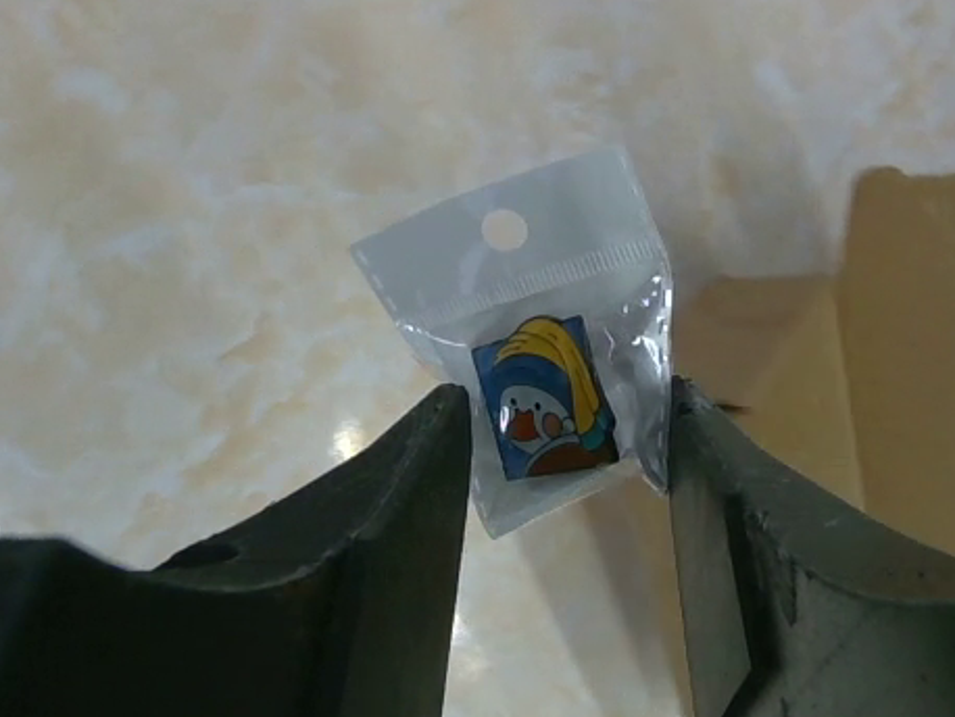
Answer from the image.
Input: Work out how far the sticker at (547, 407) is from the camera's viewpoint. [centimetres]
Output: Roughly 15.0 centimetres.
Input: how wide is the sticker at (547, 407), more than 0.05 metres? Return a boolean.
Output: false
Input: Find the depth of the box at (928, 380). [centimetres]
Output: 28.4 centimetres from the camera.
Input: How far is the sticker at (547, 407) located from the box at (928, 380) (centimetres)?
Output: I'd say 18.7 centimetres.
